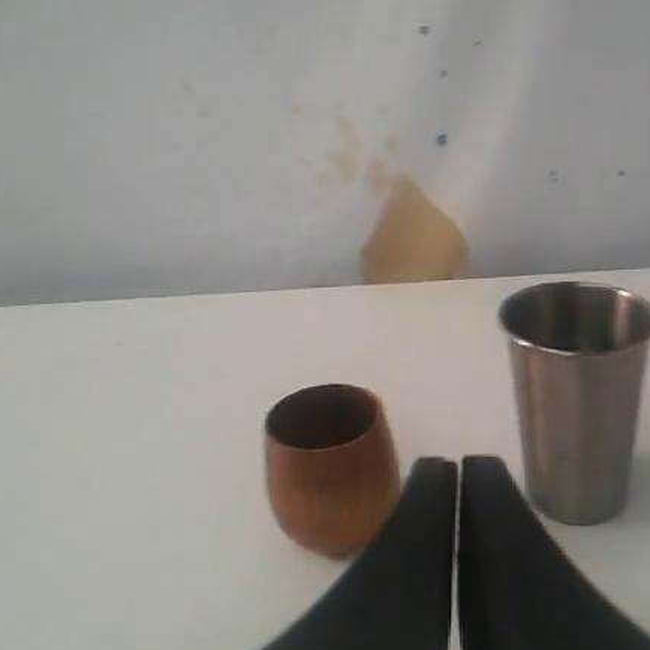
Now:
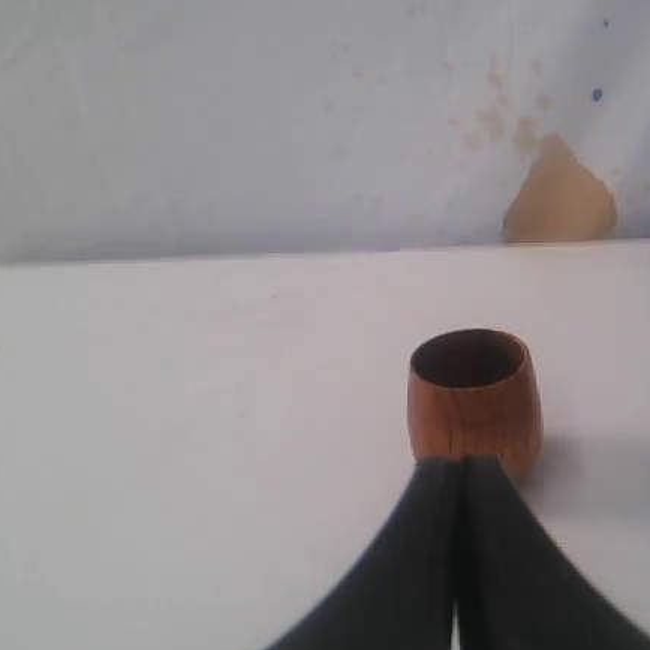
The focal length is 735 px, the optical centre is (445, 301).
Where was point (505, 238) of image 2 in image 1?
[362, 273]
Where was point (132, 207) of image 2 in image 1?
out of view
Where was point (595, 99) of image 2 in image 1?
[440, 144]
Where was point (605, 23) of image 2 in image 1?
[448, 72]
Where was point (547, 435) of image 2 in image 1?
[404, 482]
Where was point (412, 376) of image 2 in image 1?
[267, 439]
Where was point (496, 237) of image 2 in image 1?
[353, 272]
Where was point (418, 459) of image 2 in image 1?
[276, 521]
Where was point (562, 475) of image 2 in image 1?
hidden
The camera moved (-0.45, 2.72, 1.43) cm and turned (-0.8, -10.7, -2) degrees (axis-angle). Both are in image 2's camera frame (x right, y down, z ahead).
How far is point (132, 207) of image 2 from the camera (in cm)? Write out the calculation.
Match in image 1: out of view, so can't triangulate
Depth ≈ 82.7 cm
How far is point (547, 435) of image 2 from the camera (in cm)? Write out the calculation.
Match in image 1: (404, 482)
Lens distortion: small
Corrected for the turn = (404, 482) rotated by (0.8, 10.7, 2) degrees = (536, 473)
Parallax in y = 473 − 435 = 38 px
Pixels from centre = 473 − 301 = 172 px
Depth = (focal length × move down − pixels from centre × move ahead) / parallax = (735 × 2.72 − 172 × 1.43) / 38 = (1999.2 − 245.96) / 38 = 1753.24 / 38 = 46.1 cm
